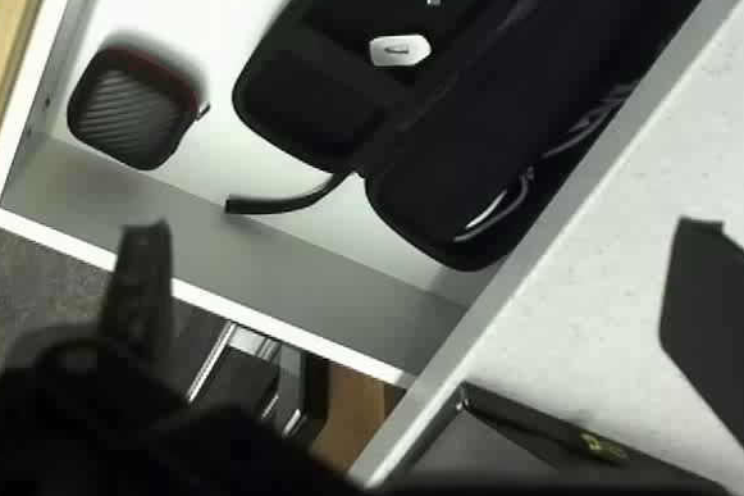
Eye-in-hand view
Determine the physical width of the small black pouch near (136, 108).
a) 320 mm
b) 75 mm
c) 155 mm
b) 75 mm
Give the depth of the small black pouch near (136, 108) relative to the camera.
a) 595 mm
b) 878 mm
a) 595 mm
